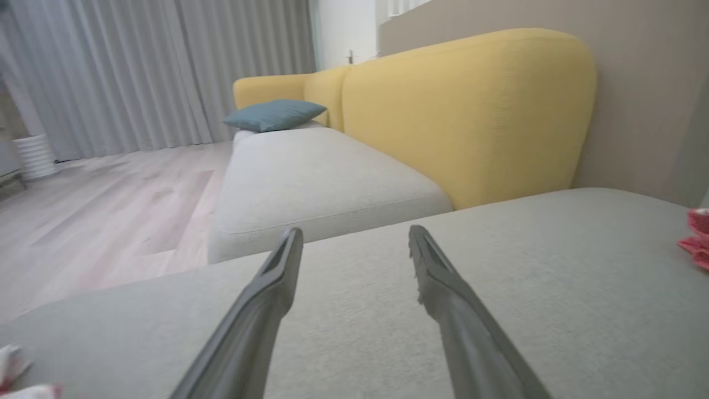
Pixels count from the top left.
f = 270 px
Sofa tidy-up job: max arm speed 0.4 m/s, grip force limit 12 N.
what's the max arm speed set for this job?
0.4 m/s
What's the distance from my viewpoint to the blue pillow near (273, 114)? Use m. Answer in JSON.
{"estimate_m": 1.55}
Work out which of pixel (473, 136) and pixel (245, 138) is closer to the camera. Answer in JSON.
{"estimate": "pixel (473, 136)"}
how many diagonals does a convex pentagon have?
A convex pentagon has five diagonals.
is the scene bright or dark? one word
Bright
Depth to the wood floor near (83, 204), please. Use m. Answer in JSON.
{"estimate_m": 1.63}
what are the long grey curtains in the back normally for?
Blocking light and giving privacy
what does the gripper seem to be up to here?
Reaching over a sofa seat, jaws open and empty
